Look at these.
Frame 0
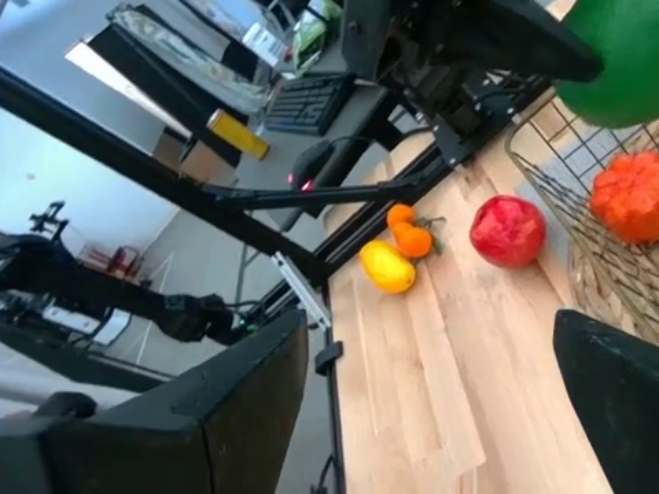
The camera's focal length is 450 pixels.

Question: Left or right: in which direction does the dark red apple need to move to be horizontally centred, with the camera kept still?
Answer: left

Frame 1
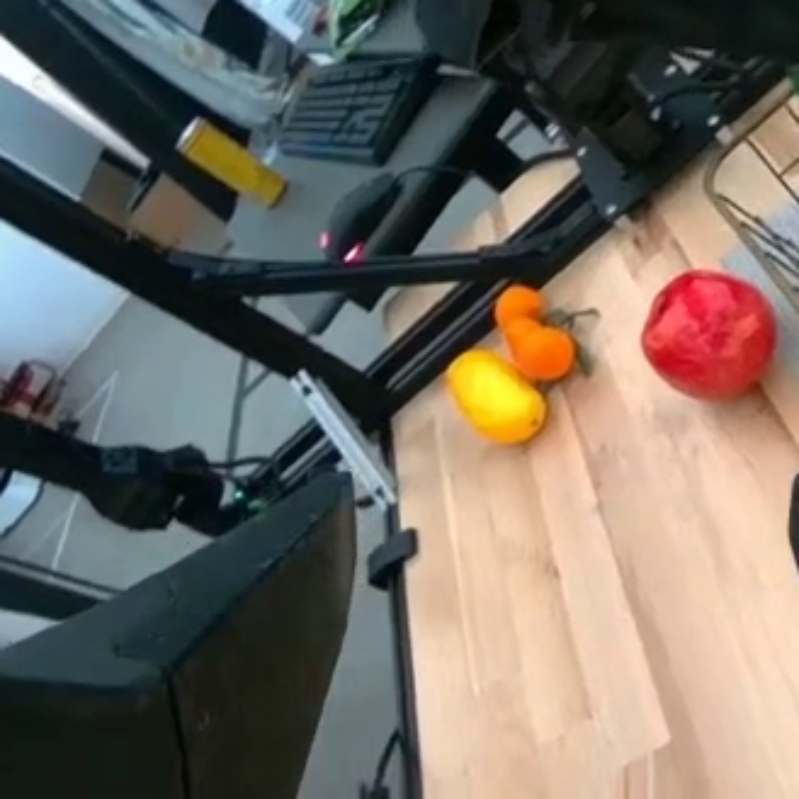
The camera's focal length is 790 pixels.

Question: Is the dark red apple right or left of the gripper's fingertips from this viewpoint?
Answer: right

